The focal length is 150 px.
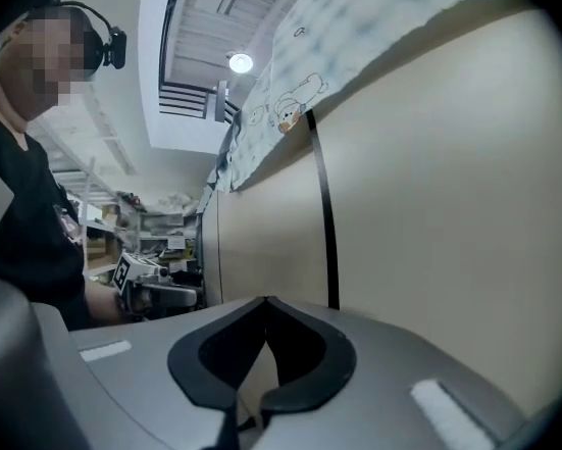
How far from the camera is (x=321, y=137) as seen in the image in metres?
0.211

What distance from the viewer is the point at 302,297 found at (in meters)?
0.261

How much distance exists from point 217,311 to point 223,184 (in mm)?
748

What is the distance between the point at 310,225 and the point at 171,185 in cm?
300.2

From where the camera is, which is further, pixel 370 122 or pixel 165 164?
pixel 165 164

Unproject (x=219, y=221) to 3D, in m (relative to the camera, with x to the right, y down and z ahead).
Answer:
(-0.378, -0.019, 0.906)

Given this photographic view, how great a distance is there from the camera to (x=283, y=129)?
0.837 ft

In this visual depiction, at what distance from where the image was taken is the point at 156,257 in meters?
2.079

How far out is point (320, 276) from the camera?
226mm

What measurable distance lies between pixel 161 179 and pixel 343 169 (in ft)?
9.703

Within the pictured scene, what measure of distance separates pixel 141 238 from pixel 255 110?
2880 millimetres

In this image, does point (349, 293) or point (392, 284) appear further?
point (349, 293)

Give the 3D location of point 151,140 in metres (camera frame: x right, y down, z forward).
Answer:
(-1.626, -1.091, 1.415)

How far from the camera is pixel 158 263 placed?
81.86 inches

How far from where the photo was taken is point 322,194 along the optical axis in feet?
0.722

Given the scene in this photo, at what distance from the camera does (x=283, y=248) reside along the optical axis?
0.314 m

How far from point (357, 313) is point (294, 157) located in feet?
0.871

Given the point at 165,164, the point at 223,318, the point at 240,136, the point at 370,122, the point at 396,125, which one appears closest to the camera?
the point at 223,318

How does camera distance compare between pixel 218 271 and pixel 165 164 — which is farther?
pixel 165 164

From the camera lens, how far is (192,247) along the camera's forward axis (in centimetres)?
247.1

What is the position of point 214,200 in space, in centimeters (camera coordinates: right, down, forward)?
(-47.8, -17.8, 104.2)

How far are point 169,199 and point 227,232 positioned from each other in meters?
2.217

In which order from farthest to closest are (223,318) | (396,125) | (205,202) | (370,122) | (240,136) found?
(205,202), (240,136), (370,122), (396,125), (223,318)
